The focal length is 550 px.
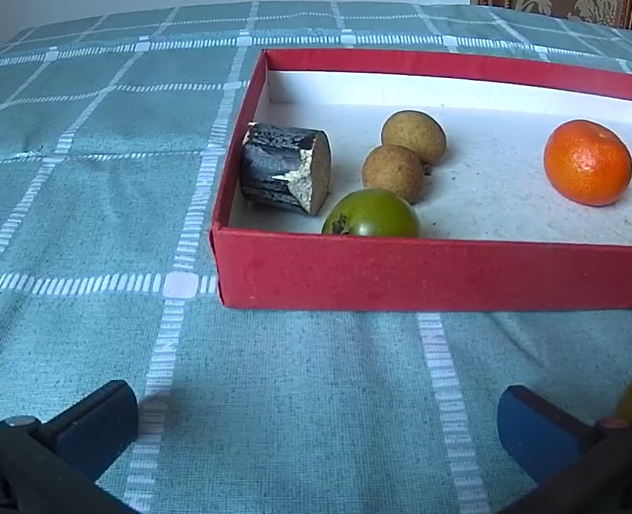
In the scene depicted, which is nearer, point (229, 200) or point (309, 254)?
point (309, 254)

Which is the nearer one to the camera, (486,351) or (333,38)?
(486,351)

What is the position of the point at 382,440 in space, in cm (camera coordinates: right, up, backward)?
(1.9, -5.1, -14.8)

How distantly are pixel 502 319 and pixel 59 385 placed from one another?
0.152 m

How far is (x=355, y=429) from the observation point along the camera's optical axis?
15.1 centimetres

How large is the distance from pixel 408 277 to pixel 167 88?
261 millimetres

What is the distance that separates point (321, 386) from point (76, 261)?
0.117 metres

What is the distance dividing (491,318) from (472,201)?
7.2cm

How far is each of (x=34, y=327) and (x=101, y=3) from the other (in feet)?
2.279

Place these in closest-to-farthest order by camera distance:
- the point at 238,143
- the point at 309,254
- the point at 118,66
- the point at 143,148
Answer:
the point at 309,254
the point at 238,143
the point at 143,148
the point at 118,66

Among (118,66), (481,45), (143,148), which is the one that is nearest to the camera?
(143,148)

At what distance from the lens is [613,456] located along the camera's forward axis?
8.1 cm

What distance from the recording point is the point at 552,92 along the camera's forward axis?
0.318 meters

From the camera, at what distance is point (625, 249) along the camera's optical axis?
165mm

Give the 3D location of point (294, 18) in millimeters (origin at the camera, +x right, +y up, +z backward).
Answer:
(-22, 243, -521)

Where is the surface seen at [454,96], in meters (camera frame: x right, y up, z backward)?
(0.085, 0.099, -0.321)

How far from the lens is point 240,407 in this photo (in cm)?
15.8

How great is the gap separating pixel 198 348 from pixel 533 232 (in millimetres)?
146

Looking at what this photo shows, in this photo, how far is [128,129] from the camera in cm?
30.2

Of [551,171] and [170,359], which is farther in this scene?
[551,171]

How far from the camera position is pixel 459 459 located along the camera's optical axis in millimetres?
142

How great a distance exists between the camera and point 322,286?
0.586 ft

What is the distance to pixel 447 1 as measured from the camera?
0.832m
